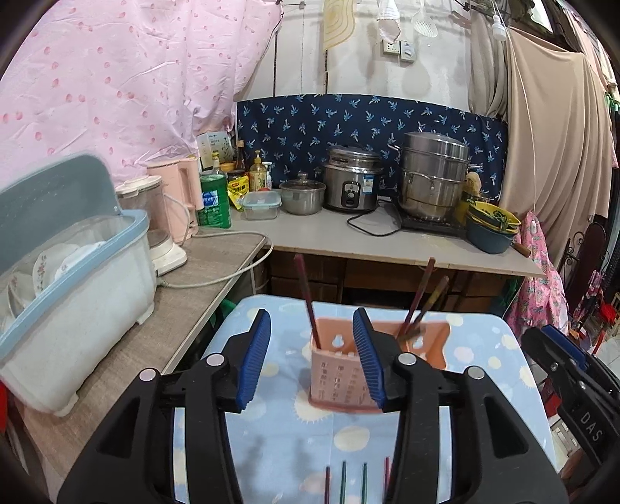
Q1. Straight-line distance, the rice cooker at pixel (353, 170) to the dark brown chopstick at pixel (407, 317) (cm)? Round it. Digits only.
A1. 71

Q2. Determine whether the rice cooker is narrower than 10 centimetres.
A2. no

